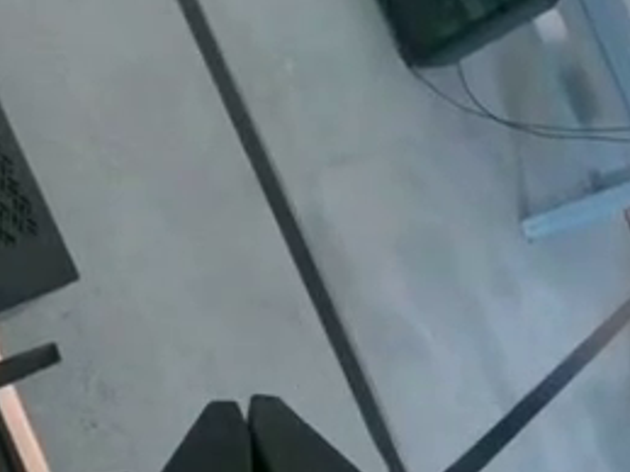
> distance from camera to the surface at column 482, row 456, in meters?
Estimated at 2.47 m.
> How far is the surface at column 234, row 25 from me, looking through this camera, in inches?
Its depth is about 89 in.
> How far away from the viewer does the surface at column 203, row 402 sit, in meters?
It's roughly 1.74 m from the lens.
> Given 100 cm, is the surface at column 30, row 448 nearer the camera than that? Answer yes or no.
yes
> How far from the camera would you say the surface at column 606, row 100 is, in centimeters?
Approximately 349 cm.
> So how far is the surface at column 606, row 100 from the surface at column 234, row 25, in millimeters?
approx 1848 mm
